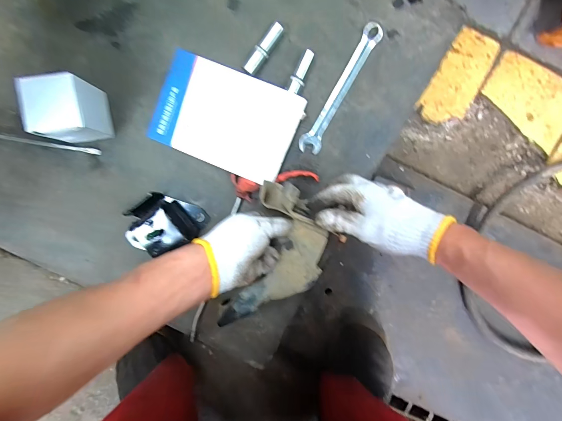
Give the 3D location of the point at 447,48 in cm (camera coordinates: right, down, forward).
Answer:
(24.4, -23.8, 42.9)

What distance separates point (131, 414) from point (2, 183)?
1.300 ft

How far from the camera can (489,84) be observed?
1.487ft

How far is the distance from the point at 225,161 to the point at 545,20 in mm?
531

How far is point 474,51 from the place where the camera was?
1.469 feet

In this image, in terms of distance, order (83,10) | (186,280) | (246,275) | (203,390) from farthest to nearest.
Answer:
1. (203,390)
2. (83,10)
3. (246,275)
4. (186,280)

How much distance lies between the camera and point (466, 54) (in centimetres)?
44.8

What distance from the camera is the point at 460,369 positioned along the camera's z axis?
51.3 centimetres

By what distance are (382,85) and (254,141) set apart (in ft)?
0.69

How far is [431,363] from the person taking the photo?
514 millimetres

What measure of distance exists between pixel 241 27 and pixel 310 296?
43.9 cm

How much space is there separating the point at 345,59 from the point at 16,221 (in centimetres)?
55.5

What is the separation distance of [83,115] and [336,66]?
1.160 ft

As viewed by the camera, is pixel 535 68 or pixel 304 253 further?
pixel 535 68

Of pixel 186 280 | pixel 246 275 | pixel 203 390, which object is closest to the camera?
pixel 186 280

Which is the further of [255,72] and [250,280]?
[255,72]

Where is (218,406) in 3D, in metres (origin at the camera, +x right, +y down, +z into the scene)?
(-0.107, 0.336, 0.501)

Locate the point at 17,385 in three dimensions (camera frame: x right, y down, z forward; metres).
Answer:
(-0.202, 0.134, 0.224)

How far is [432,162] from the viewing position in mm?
499

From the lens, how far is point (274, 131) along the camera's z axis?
0.44 meters

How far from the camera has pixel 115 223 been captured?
1.519ft

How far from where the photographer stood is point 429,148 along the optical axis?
19.53 inches

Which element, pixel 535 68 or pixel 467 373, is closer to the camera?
pixel 535 68
